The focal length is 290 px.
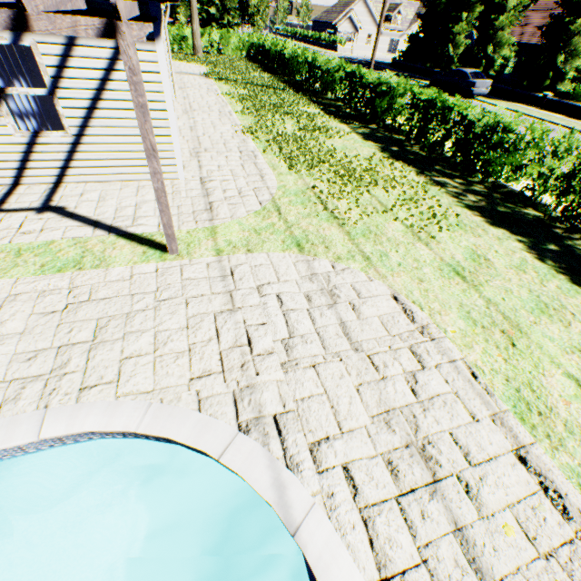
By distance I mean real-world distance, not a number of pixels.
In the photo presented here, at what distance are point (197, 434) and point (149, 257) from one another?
327cm

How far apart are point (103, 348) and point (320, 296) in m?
3.06

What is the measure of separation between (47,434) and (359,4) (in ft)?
233

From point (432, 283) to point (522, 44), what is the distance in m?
33.3

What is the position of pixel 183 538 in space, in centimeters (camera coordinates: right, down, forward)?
(-169, 394, 461)

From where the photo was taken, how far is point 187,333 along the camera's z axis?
3.91 m

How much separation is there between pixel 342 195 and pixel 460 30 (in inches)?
1271

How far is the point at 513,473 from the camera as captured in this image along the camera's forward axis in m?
2.99

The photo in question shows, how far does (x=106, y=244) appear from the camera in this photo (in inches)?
204

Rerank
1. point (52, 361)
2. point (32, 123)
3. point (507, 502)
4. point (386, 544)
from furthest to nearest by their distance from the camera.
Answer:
point (32, 123), point (52, 361), point (507, 502), point (386, 544)

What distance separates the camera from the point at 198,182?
737cm

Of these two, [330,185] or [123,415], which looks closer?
[123,415]

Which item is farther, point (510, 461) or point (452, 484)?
point (510, 461)

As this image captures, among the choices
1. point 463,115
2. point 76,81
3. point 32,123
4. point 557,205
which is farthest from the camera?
point 463,115

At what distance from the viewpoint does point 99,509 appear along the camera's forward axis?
15.3 feet

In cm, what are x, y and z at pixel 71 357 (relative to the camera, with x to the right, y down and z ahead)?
(-265, 81, 351)

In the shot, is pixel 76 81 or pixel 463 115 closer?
pixel 76 81

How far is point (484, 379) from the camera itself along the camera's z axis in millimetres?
3793

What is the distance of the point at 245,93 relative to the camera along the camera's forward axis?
16266 mm

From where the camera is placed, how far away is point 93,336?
3752 millimetres

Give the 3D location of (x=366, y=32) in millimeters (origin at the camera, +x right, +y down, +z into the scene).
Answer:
(13870, -47259, 53156)

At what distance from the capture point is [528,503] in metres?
2.80

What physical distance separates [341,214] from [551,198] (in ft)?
20.1
